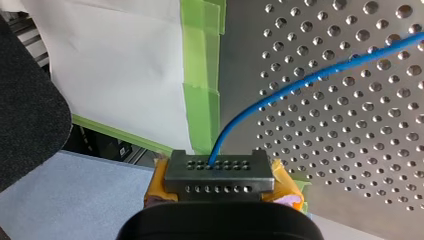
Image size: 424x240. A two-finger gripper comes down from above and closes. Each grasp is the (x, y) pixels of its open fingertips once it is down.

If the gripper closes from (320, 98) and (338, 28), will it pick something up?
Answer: Yes

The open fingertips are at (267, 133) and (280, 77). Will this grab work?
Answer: No

